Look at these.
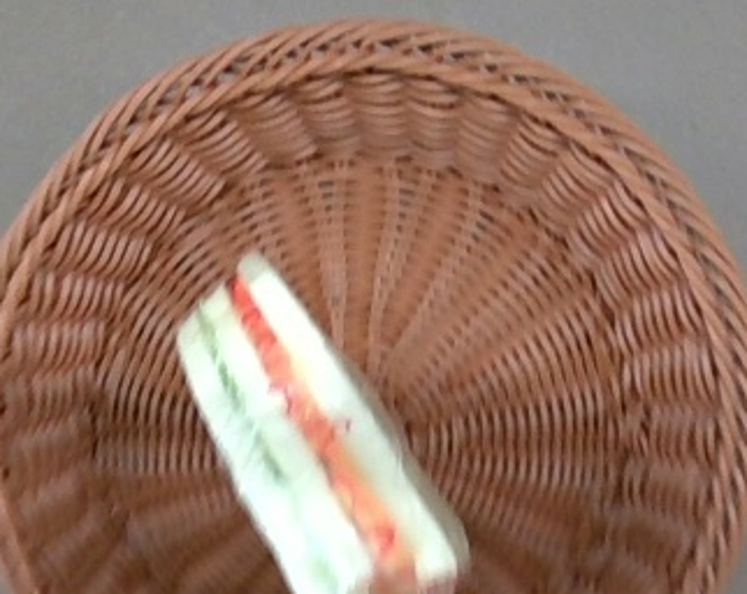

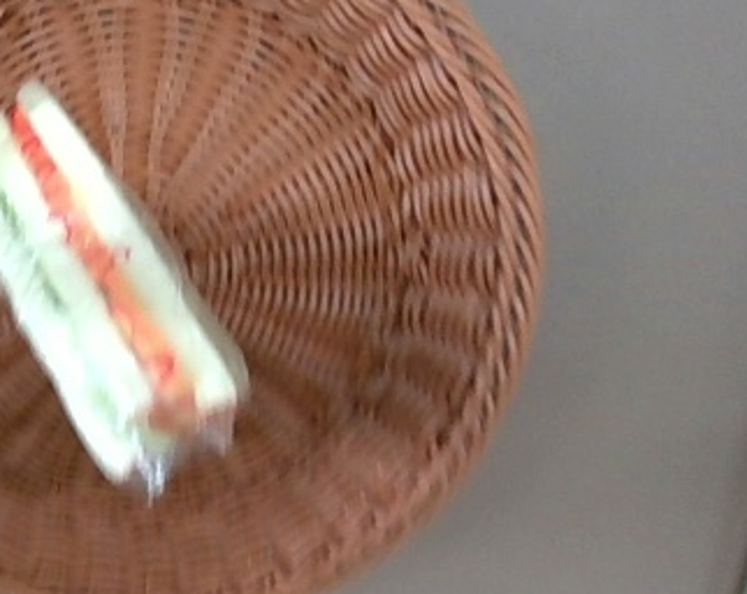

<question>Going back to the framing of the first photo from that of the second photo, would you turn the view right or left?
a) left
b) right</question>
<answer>a)</answer>
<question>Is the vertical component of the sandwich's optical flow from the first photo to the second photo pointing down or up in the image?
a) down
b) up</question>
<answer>b)</answer>
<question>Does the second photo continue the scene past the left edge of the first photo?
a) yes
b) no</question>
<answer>b)</answer>
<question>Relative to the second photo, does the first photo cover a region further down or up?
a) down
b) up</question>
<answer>b)</answer>
